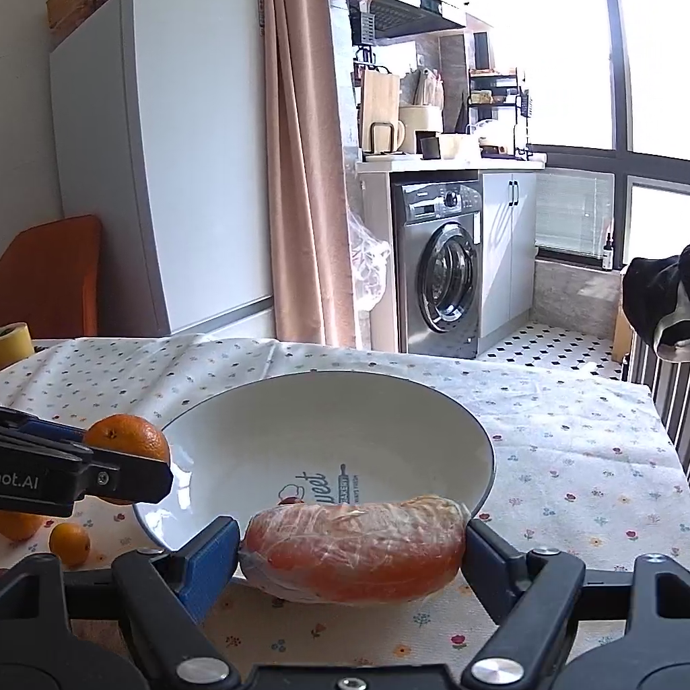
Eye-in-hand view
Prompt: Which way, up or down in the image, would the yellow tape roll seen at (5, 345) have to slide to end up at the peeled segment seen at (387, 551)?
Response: Down

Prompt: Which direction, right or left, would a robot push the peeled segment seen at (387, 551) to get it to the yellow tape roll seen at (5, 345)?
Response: Left

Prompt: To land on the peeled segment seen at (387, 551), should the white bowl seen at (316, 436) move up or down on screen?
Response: Down

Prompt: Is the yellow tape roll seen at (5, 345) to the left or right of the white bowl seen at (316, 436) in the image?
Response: Left

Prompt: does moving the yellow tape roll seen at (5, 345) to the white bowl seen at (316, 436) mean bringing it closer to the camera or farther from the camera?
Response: Closer

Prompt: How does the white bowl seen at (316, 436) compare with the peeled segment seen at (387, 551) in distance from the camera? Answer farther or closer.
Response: Farther

